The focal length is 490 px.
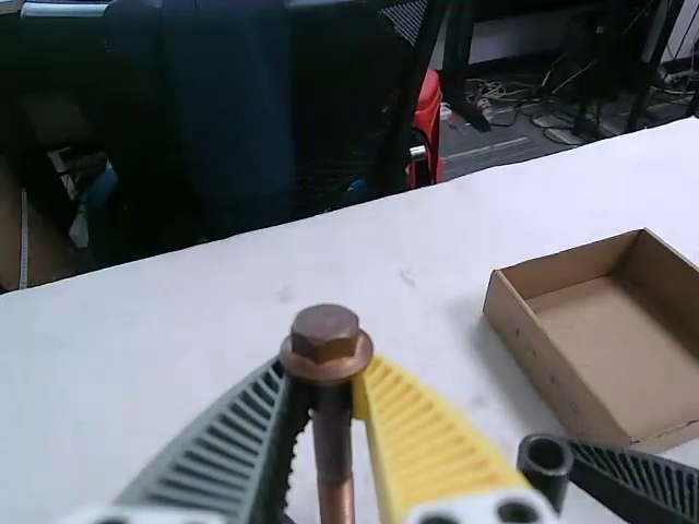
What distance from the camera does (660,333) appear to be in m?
0.407

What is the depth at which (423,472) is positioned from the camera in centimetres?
8.6

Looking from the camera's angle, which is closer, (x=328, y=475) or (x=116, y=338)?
(x=328, y=475)

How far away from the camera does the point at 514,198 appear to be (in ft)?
1.844

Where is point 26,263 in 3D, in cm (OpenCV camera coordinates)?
(-90.8, -0.3, 138.6)

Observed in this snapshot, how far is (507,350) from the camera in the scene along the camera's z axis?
40.0cm

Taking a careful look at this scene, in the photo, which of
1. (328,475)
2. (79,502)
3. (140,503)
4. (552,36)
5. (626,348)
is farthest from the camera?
(552,36)

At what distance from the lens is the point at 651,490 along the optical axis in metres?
0.163

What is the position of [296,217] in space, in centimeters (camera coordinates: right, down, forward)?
(-6.7, -5.7, 60.2)

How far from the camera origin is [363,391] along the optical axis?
113 millimetres

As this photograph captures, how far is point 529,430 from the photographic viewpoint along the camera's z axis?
347 millimetres

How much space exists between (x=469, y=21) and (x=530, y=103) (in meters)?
0.529

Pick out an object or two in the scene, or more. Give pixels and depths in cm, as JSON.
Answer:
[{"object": "copper bolt", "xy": [326, 342], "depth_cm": 11.1}]

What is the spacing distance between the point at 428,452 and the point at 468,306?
1.178 ft

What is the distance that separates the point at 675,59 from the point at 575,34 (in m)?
0.586

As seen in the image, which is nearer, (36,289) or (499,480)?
(499,480)

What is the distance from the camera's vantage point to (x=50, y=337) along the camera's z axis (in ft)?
1.409

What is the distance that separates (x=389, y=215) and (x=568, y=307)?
20.8 cm
